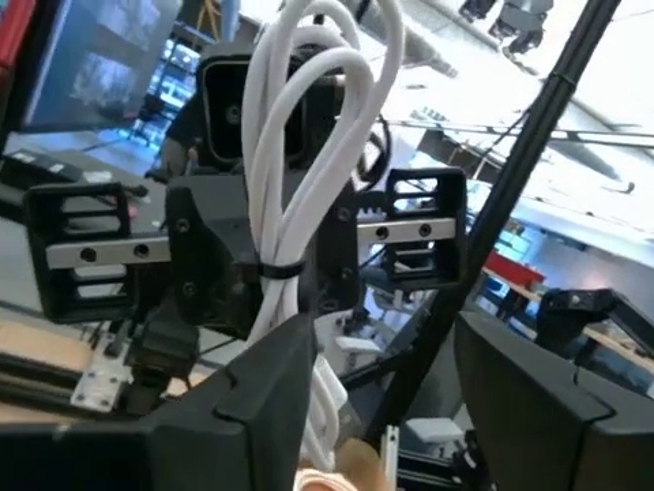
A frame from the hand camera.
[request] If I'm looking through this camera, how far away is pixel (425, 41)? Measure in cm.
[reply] 422.1 cm.
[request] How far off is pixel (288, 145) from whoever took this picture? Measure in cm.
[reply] 20.8 cm.
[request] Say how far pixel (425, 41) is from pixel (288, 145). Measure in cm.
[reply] 455.0 cm.
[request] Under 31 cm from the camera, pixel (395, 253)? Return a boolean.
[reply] True
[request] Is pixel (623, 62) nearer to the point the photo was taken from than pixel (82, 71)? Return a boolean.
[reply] False
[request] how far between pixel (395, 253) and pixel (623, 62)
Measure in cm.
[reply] 415.6 cm.
